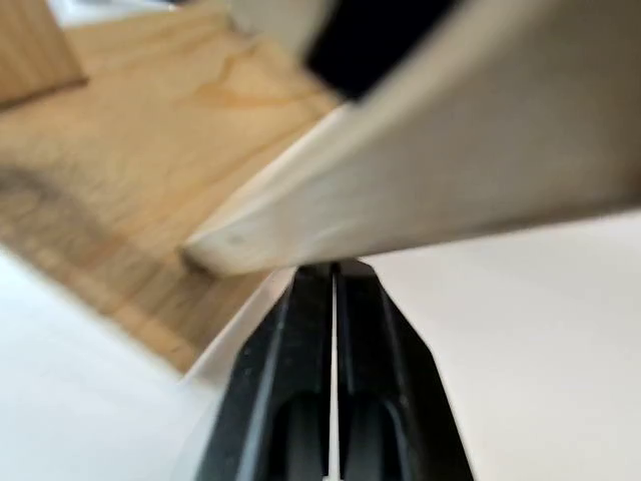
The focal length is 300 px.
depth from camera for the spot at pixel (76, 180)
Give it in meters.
The spot at pixel (76, 180) sits about 0.105 m away.
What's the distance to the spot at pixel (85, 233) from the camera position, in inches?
3.8 in or so.
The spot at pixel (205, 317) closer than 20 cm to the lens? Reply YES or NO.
YES
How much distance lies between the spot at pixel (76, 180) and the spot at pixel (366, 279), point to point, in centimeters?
Straight line: 10.5 cm.
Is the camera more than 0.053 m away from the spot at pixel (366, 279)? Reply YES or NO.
YES
